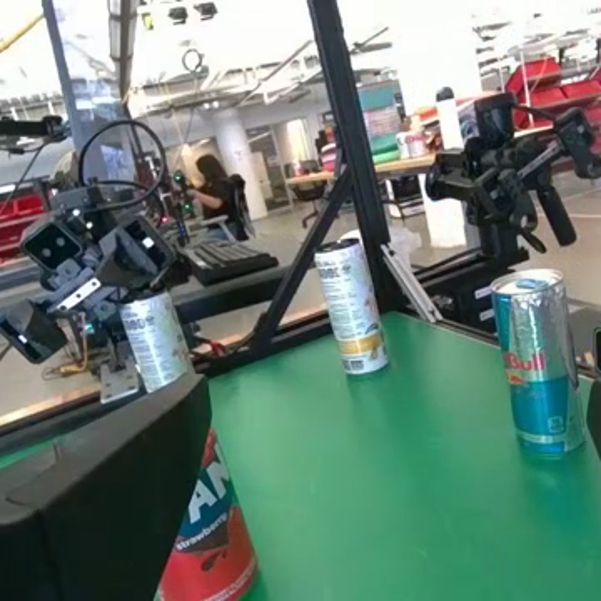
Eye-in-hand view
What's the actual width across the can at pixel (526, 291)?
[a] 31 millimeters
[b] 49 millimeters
[b]
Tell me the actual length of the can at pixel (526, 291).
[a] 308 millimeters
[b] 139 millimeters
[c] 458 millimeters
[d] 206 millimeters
[b]
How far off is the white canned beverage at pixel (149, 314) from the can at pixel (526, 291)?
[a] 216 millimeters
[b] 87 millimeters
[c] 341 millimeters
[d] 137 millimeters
[c]
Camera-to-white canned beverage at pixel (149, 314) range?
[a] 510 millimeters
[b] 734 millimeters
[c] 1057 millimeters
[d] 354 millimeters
[a]
